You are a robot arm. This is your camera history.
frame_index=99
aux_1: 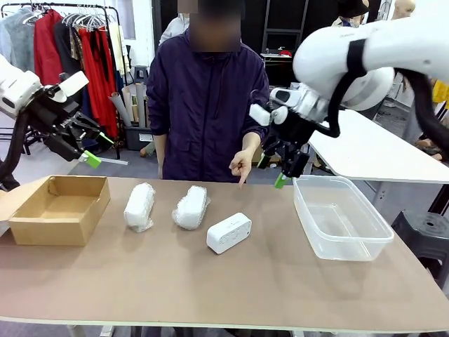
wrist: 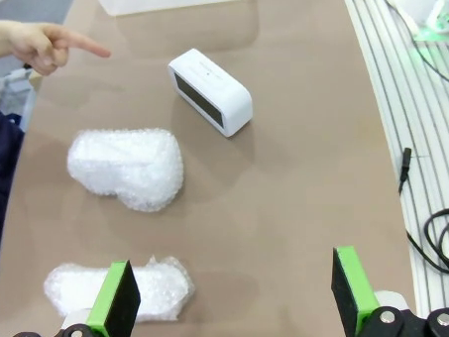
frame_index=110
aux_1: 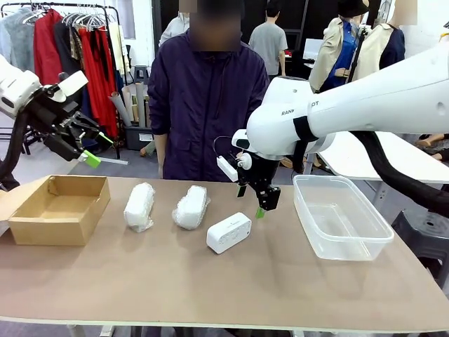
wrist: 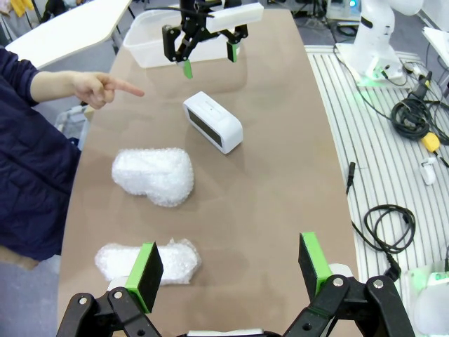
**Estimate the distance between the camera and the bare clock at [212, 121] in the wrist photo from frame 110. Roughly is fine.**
47 cm.

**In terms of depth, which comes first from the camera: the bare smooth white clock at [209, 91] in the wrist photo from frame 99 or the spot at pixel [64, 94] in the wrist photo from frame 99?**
The bare smooth white clock at [209, 91] in the wrist photo from frame 99.

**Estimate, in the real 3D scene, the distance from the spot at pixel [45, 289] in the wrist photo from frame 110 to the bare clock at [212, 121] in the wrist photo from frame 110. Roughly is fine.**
175 cm.

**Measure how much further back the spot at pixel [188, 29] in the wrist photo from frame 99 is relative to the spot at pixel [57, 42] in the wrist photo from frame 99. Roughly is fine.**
16 cm.

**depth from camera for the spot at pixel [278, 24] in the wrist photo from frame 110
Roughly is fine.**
73 cm.

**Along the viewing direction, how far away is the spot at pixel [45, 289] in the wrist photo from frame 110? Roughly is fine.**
132 cm.

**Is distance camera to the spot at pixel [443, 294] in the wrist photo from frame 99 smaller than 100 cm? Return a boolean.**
True

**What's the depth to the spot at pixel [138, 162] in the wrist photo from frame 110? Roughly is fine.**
44 cm.

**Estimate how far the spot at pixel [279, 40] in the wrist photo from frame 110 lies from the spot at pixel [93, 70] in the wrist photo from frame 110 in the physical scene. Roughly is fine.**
220 cm.

